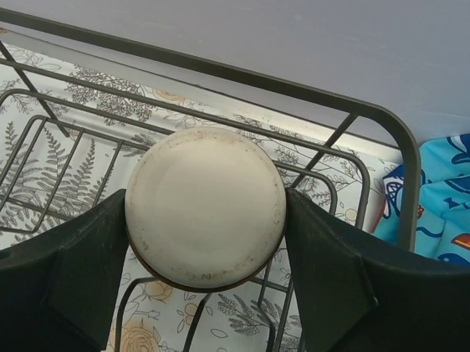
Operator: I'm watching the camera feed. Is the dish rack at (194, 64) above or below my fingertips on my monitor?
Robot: above
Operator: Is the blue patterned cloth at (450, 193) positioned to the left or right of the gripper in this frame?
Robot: right
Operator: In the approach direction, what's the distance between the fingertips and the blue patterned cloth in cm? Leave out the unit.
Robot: 4.2
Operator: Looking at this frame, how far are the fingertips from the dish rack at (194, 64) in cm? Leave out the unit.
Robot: 6.0
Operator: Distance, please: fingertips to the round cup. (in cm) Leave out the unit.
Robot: 3.3
